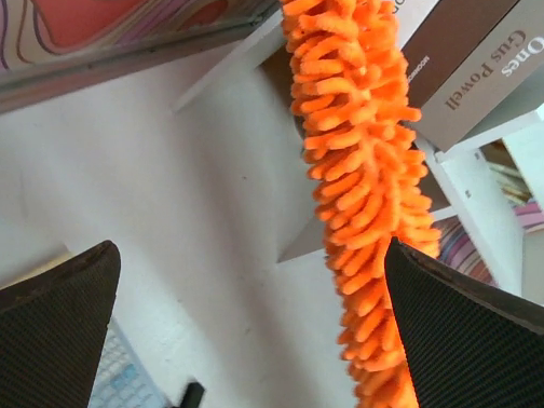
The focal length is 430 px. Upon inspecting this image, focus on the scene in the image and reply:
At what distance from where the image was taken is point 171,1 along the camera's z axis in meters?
0.537

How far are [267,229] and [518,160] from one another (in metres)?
0.314

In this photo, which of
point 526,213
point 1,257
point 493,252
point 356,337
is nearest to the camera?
point 356,337

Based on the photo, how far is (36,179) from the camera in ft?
1.232

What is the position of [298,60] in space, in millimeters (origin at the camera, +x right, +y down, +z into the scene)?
(14, -76, 225)

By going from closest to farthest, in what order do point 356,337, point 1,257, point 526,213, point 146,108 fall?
1. point 356,337
2. point 1,257
3. point 146,108
4. point 526,213

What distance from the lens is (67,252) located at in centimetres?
37.5

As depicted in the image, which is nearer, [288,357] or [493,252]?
[493,252]

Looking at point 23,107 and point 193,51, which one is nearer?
point 23,107

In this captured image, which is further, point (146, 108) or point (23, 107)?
point (146, 108)

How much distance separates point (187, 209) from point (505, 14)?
353 mm

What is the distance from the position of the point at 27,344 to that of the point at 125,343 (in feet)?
1.005

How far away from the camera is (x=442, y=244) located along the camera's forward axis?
3.009ft

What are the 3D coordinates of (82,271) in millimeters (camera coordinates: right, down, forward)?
(-52, 19, 115)

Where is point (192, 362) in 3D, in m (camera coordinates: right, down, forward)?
(-0.081, 0.160, 0.428)

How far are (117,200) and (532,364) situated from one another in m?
0.411

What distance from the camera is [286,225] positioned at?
0.607 meters

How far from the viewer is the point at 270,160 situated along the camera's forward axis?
631 millimetres

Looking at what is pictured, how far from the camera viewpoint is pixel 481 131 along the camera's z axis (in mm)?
372

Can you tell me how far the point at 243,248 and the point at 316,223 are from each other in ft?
0.450

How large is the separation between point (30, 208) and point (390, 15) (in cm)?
32.6

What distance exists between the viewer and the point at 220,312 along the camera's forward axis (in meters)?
0.473

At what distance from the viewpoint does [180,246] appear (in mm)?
465
